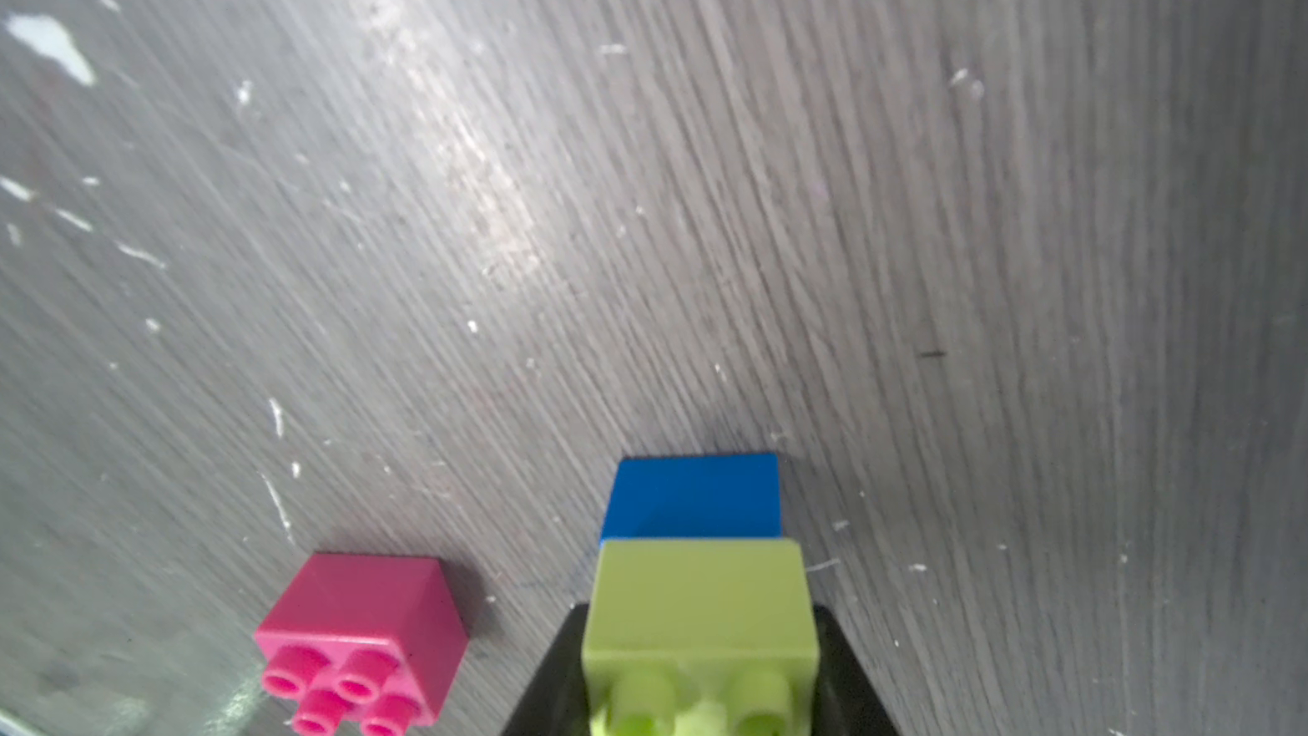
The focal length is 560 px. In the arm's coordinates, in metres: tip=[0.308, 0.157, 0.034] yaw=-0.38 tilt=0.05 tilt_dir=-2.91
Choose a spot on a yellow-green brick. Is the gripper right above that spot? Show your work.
Yellow-green brick: pixel (697, 589)
Where the gripper would land: (718, 633)
Error right in the picture ≈ -0.003 m
Error up in the picture ≈ 0.015 m
Picture right, in the arm's axes = (cos(yaw), sin(yaw)) = (cos(-0.38), sin(-0.38)) = (0.929, -0.371)
Picture up, in the arm's axes = (-sin(yaw), cos(yaw)) = (0.371, 0.929)
Move = error right × picture right + error up × picture up = -0.003 × (0.929, -0.371) + 0.015 × (0.371, 0.929) = (0.003, 0.015) m
New position = tip + move = (0.308, 0.157) + (0.003, 0.015) = (0.311, 0.172) m
Distance to move = √(0.003² + 0.015²) = 0.015 m
Lined up (within 0.02 m)? 0.015 < 0.02, so yes
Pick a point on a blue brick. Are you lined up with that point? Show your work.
Blue brick: pixel (693, 499)
Where the gripper would land: (718, 633)
Error right in the picture ≈ -0.005 m
Error up in the picture ≈ 0.013 m
Picture right, in the arm's axes = (cos(yaw), sin(yaw)) = (cos(-0.38), sin(-0.38)) = (0.929, -0.371)
Picture up, in the arm's axes = (-sin(yaw), cos(yaw)) = (0.371, 0.929)
Move = error right × picture right + error up × picture up = -0.005 × (0.929, -0.371) + 0.013 × (0.371, 0.929) = (0.000, 0.014) m
New position = tip + move = (0.308, 0.157) + (0.000, 0.014) = (0.308, 0.171) m
Distance to move = √(0.000² + 0.014²) = 0.014 m
Lined up (within 0.02 m)? 0.014 < 0.02, so yes
